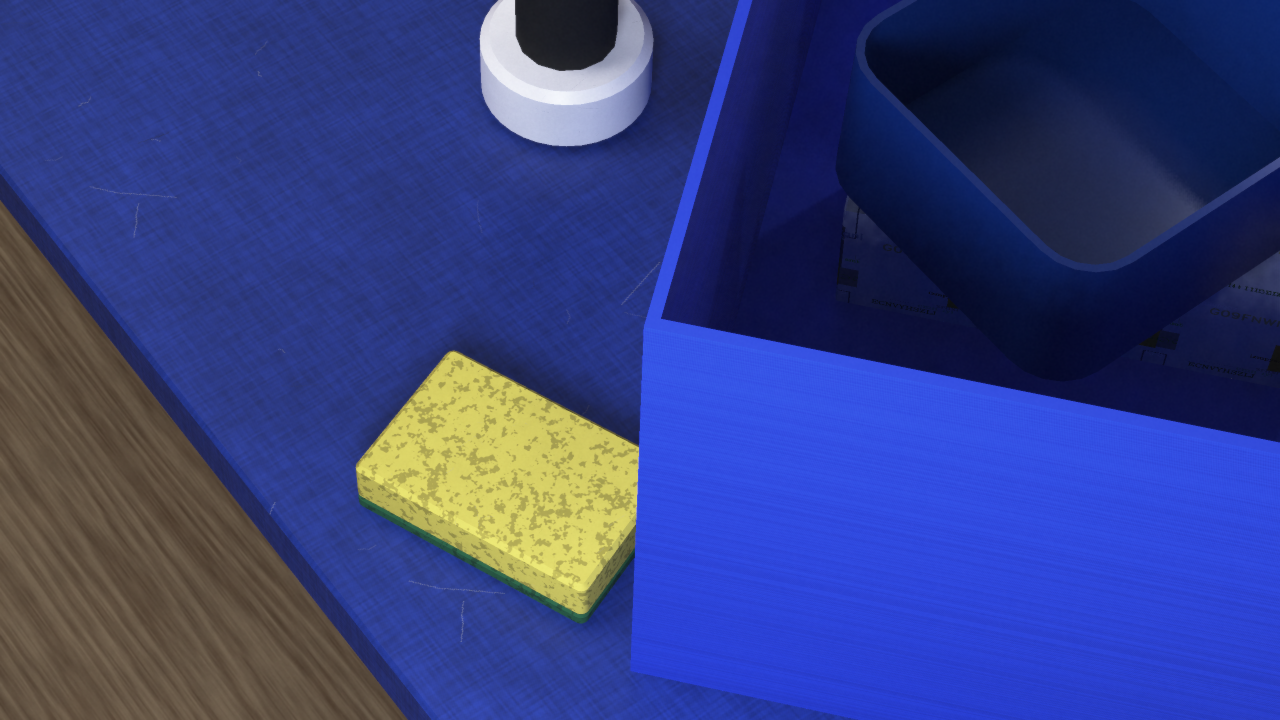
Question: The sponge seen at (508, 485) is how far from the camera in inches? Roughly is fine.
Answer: 46 inches.

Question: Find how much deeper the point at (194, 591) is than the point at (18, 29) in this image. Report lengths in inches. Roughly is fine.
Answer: 36 inches.

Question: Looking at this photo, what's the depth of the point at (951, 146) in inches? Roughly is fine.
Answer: 47 inches.

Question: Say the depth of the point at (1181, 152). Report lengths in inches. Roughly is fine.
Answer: 47 inches.

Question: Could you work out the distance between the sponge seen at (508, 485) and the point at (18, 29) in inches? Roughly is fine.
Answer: 13 inches.

